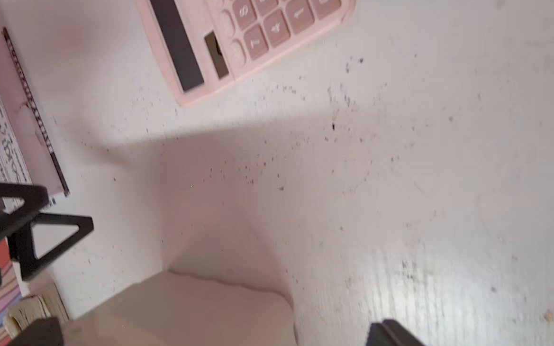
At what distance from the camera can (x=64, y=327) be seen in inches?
9.33

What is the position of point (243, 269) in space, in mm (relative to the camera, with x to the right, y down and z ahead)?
(-35, 87, 312)

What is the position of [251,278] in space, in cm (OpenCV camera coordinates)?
(-2.7, 9.4, 31.1)

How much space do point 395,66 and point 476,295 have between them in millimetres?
146

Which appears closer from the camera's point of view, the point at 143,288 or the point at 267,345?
the point at 267,345

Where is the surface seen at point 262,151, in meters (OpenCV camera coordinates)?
(-0.014, -0.017, 0.271)

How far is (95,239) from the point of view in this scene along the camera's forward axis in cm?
41.7

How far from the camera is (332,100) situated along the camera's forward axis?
9.37 inches

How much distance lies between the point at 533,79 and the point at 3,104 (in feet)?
1.773

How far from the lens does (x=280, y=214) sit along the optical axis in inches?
11.00

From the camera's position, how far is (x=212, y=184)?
0.993ft

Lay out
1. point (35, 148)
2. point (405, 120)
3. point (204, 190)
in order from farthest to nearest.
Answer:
point (35, 148)
point (204, 190)
point (405, 120)

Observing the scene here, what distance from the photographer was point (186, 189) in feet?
1.048

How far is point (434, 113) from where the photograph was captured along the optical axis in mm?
215

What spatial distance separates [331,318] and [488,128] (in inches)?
6.86

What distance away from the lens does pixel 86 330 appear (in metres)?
0.232

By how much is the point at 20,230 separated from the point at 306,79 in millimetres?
311

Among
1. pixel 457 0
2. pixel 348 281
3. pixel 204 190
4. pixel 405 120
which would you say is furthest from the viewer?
pixel 204 190

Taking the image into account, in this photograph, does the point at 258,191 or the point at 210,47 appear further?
the point at 258,191

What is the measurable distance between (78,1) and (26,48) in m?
0.143

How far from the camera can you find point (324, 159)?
0.251 m

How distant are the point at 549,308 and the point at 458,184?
8.0 cm

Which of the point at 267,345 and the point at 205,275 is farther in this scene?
the point at 205,275
